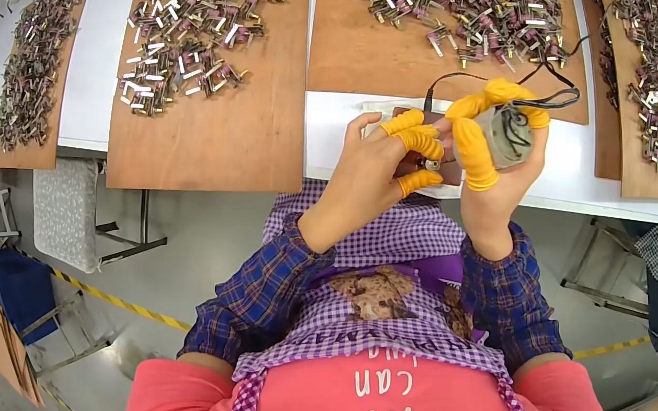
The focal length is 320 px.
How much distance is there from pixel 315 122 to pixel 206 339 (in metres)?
0.28

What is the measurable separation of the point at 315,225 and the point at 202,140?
0.625ft

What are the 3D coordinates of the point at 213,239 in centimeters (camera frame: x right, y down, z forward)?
(-49.7, 15.0, 132.2)

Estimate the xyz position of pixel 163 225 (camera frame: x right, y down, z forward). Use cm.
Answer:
(-69.7, 9.4, 123.6)

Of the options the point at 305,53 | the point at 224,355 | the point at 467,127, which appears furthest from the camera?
the point at 305,53

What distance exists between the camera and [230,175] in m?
0.38

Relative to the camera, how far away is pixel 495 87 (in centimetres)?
17.3

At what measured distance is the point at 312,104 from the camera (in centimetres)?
37.4

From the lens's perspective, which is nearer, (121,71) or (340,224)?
(340,224)

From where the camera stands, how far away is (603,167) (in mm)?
341

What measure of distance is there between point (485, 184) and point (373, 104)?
0.21 m

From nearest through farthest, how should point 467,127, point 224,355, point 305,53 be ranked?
point 467,127 → point 224,355 → point 305,53

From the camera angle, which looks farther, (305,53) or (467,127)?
(305,53)

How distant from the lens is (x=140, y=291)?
1.34 m

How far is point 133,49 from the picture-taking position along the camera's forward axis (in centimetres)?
37.1

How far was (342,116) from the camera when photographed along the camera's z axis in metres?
0.37

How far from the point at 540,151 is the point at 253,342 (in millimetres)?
350

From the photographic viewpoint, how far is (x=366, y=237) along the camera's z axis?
0.44 metres

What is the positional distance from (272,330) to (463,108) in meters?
0.31

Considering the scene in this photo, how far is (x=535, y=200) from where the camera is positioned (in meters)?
0.36

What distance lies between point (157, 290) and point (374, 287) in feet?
4.42

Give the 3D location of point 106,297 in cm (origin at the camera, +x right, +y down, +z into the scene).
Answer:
(-113.6, 49.0, 131.6)
